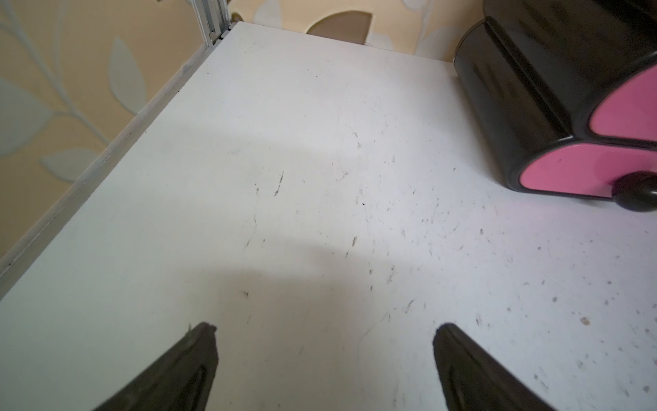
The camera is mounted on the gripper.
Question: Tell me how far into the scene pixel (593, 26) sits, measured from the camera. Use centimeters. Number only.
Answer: 15.3

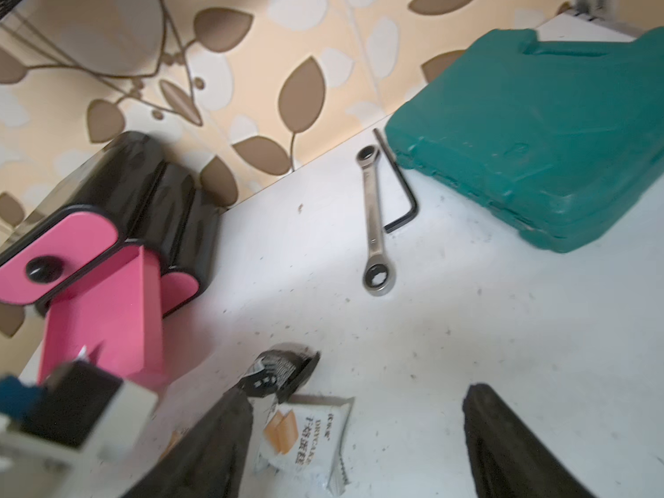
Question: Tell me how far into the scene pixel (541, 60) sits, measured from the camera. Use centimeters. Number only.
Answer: 27.6

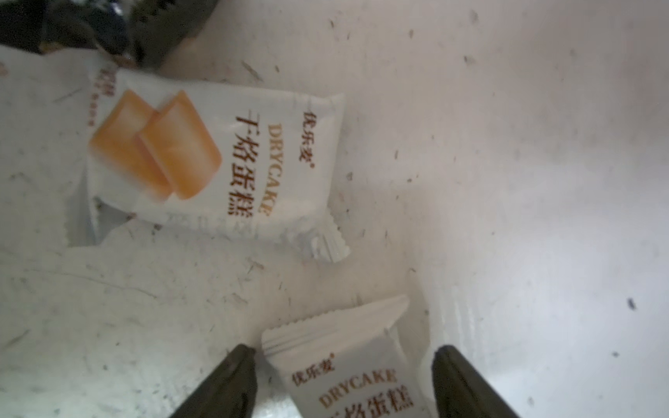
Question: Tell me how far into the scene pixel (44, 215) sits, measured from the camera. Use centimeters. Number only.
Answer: 9.1

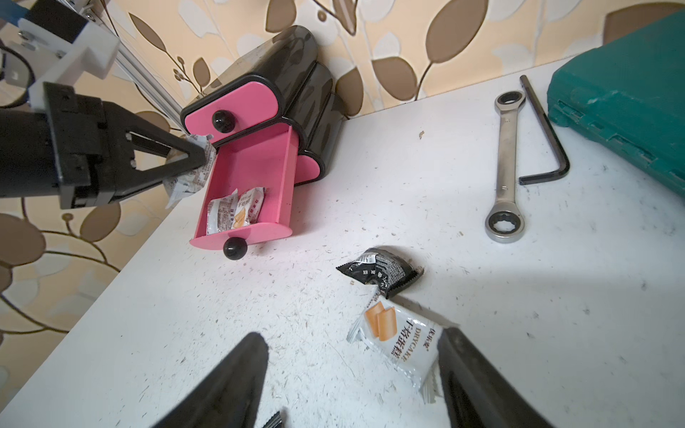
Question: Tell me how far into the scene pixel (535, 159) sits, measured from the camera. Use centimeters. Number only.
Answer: 27.2

